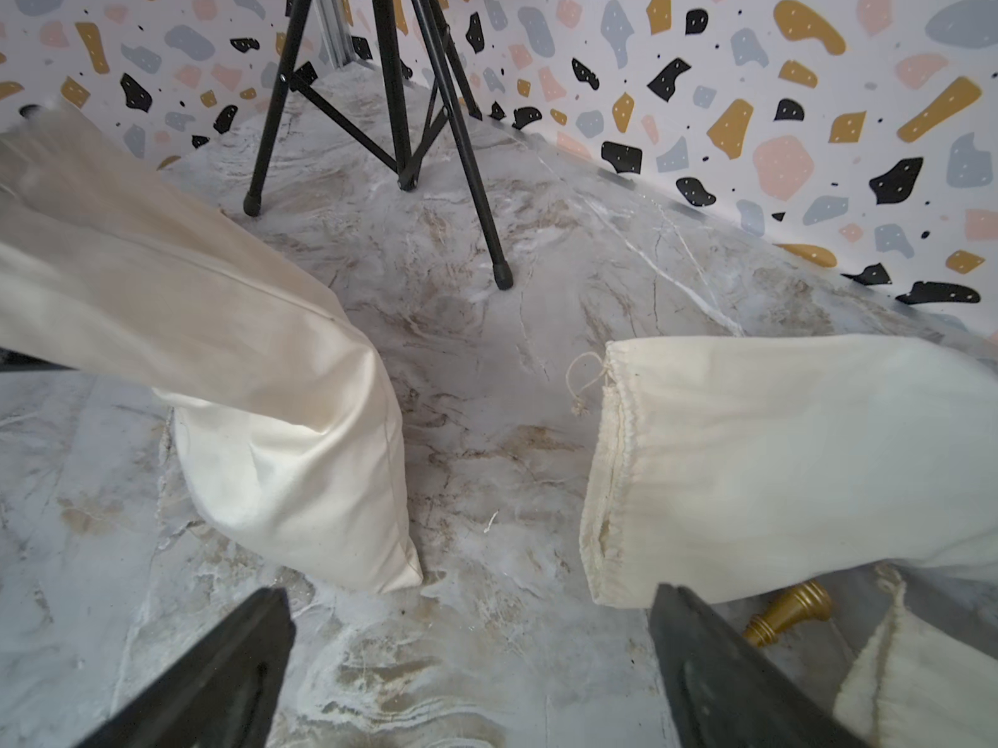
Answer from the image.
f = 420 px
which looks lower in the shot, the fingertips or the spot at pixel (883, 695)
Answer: In the shot, the spot at pixel (883, 695) appears lower than the fingertips.
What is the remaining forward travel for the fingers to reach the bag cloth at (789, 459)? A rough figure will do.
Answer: About 156mm.
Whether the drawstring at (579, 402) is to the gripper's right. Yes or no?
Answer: yes
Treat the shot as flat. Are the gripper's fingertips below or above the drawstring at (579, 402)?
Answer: The gripper's fingertips appear below the drawstring at (579, 402) in the shot.
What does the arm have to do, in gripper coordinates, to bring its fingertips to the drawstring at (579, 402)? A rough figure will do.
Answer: Go 88mm right, 102mm down and 255mm forward.
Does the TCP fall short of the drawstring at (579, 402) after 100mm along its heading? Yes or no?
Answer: yes
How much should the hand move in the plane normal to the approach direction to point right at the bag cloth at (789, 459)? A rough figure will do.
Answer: You'd move 199mm right and 82mm down.
